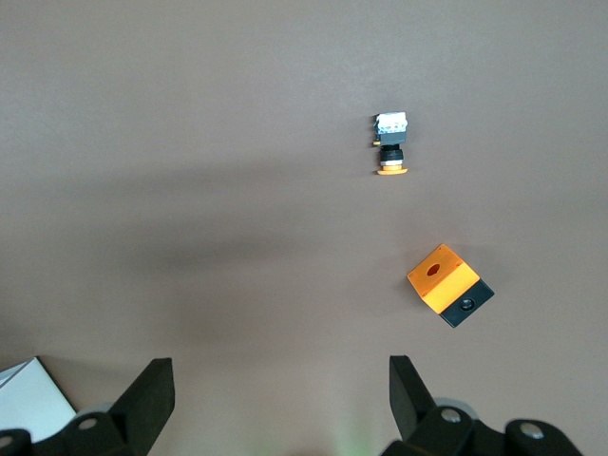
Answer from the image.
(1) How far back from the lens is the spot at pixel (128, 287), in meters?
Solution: Roughly 0.543 metres from the viewpoint.
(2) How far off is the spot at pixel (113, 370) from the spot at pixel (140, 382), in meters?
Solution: My estimate is 0.549 metres.
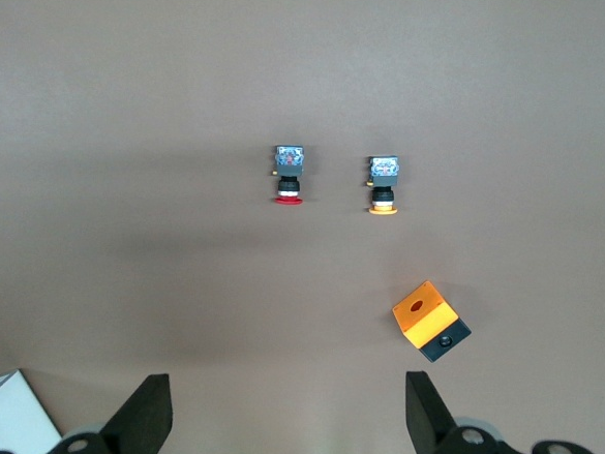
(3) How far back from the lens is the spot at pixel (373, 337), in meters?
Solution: Roughly 0.619 metres from the viewpoint.
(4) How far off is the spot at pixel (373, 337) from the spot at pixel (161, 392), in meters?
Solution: My estimate is 0.518 metres.
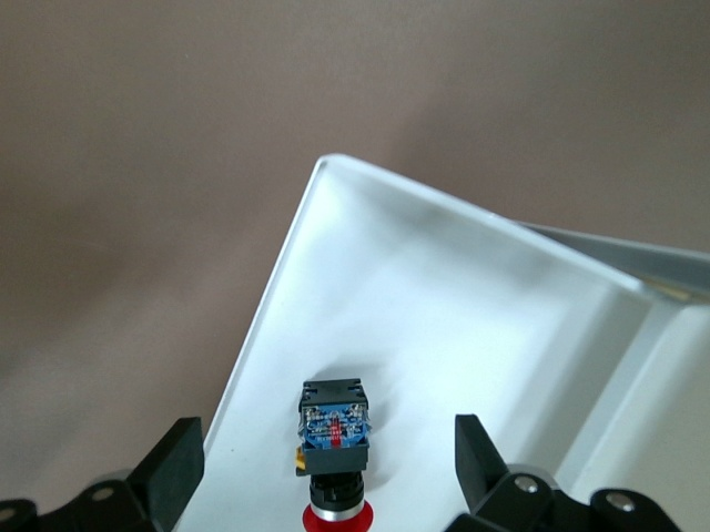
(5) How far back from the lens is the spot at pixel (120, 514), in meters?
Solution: Roughly 0.095 metres from the viewpoint.
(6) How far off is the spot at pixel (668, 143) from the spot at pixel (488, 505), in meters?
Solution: My estimate is 0.418 metres.
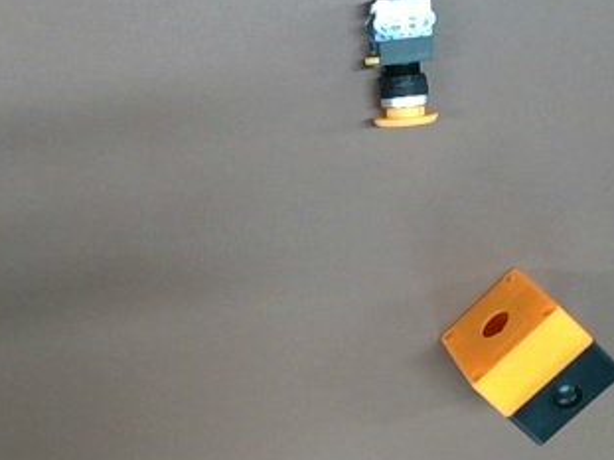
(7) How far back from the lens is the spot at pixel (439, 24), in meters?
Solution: Roughly 0.483 metres from the viewpoint.
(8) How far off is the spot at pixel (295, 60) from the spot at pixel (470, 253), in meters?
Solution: My estimate is 0.177 metres.
